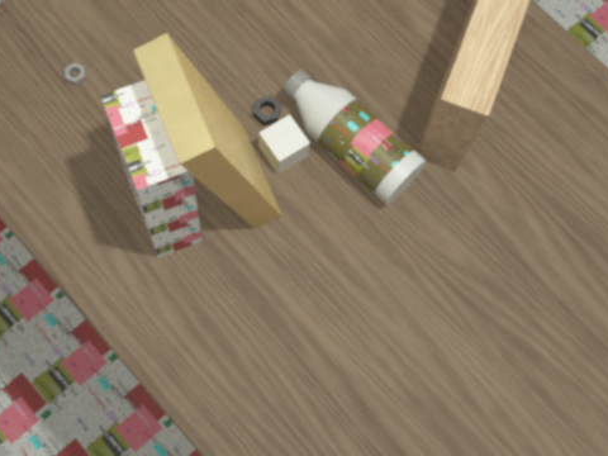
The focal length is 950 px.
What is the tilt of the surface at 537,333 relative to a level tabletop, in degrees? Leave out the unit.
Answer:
0
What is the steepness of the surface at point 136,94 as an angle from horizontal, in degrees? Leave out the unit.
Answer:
0
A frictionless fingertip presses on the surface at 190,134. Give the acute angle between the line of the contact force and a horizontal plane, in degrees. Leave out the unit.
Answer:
75
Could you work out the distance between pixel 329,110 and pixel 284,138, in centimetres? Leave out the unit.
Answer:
5.2
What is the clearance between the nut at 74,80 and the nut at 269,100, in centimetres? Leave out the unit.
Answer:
18.0
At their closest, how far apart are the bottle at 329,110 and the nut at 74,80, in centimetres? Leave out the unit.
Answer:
20.7
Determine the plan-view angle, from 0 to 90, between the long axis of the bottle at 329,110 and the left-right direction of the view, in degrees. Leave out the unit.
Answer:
44
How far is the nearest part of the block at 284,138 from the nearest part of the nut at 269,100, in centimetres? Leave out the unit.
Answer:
1.2
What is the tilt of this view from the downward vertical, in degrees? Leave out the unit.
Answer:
18
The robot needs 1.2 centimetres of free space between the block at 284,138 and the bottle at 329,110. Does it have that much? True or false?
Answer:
false
